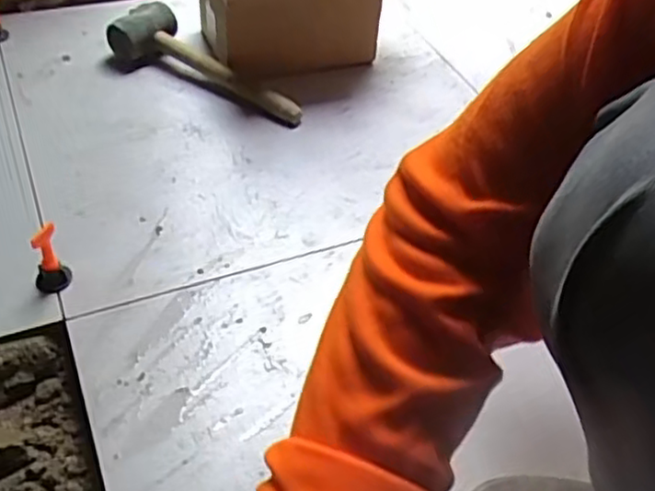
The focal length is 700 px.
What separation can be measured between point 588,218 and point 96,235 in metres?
0.635

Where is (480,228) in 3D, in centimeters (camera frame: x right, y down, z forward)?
(6.6, -0.7, 30.0)

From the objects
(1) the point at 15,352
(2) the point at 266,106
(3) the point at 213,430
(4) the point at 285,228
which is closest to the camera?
(3) the point at 213,430

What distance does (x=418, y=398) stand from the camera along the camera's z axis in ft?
0.976

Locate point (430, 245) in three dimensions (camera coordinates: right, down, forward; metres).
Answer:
(0.045, 0.000, 0.309)

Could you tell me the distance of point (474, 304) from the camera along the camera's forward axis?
0.303 meters

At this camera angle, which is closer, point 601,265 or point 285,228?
point 601,265

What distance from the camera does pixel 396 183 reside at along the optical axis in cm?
34.8

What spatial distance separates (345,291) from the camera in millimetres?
345

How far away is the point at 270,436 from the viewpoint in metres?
0.598

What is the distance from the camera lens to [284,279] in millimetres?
719

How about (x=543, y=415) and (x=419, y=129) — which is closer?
(x=543, y=415)

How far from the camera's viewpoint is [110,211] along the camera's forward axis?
779 millimetres

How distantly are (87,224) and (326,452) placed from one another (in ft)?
1.780

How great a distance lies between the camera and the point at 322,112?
0.931m

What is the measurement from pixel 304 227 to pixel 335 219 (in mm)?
36

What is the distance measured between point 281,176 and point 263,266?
0.145 meters

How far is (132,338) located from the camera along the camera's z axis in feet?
2.157

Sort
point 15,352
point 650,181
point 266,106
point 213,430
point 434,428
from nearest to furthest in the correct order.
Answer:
point 650,181, point 434,428, point 213,430, point 15,352, point 266,106

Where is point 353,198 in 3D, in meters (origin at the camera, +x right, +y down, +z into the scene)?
(0.030, -0.055, 0.806)

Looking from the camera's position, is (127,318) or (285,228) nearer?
(127,318)

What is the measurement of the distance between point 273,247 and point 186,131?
22.8 cm

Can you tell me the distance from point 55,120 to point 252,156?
0.238 metres
